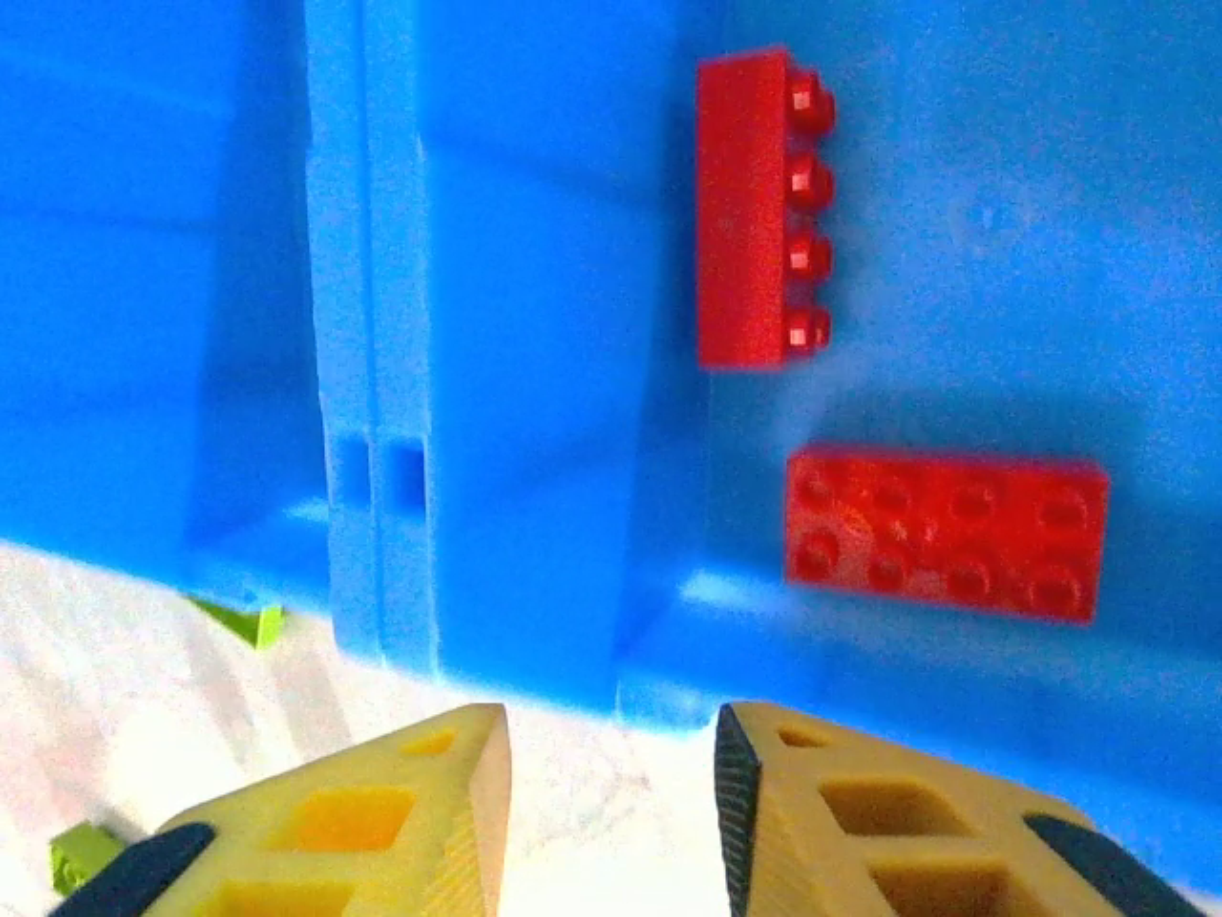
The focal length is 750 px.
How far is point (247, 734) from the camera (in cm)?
33.4
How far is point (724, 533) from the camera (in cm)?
20.5
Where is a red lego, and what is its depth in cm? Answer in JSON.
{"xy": [978, 533], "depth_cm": 15.7}
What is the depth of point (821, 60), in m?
0.175
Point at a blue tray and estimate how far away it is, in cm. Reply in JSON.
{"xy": [489, 467], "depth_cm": 12.0}
